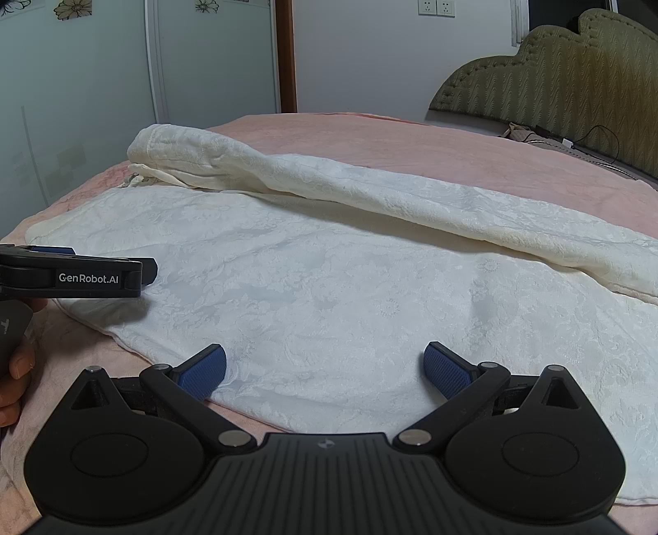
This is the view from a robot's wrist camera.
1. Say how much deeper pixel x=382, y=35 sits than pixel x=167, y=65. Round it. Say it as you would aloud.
thirty-six centimetres
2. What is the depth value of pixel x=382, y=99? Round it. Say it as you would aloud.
one hundred thirty-five centimetres
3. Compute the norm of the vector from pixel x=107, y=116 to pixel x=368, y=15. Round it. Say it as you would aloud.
one hundred twenty-four centimetres
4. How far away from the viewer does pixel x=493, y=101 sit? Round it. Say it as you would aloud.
one hundred nine centimetres
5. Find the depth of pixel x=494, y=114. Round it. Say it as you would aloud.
one hundred thirteen centimetres
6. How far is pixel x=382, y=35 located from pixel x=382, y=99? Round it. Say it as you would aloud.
thirty-five centimetres
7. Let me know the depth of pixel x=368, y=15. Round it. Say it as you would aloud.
one hundred eight centimetres
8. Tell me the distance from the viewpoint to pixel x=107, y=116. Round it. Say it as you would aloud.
sixty-four centimetres
